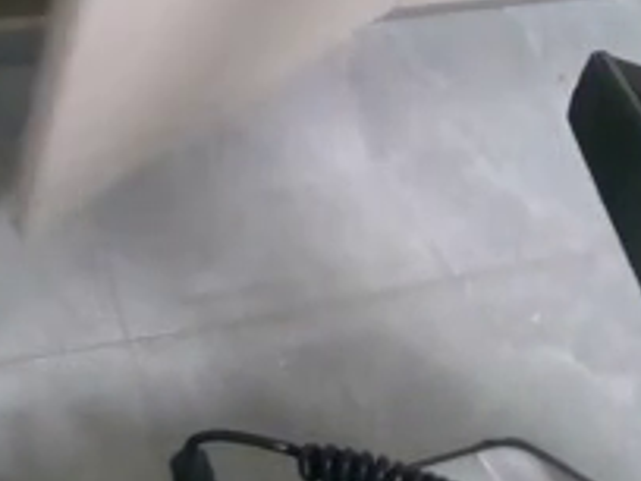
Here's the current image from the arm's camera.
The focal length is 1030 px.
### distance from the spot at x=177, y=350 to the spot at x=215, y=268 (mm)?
80

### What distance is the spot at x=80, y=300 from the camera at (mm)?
827

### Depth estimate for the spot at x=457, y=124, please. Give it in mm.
1024

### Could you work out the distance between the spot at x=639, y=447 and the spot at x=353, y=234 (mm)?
301

